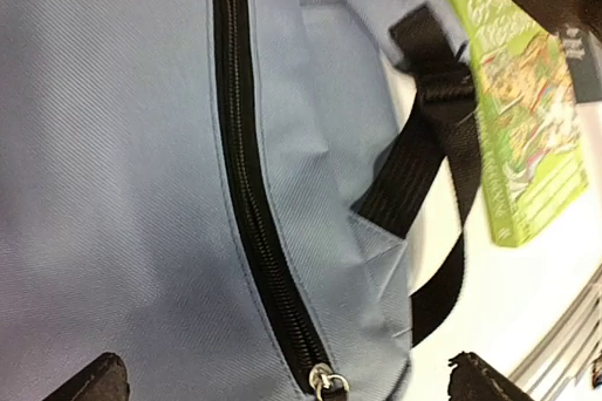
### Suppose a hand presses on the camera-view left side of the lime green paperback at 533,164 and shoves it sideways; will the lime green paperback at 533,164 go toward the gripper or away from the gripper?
Away from the gripper

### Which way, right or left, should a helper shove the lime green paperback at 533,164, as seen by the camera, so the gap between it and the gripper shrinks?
Left

